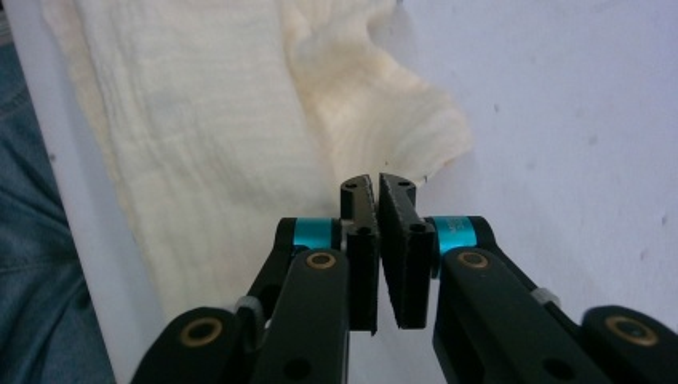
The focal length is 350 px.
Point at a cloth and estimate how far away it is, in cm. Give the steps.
Location: (240, 136)
Edges: (108, 164), (385, 51)
Span in pixels = √((385 - 108)² + (164 - 51)²) = 299 px
True span ≈ 14.5 cm
Distance from the camera = focal length × true span / span in pixels = 350 × 14.5 / 299 = 17.0 cm
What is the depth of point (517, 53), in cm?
17.6
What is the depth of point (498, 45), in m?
0.18
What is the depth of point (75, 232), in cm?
15.5
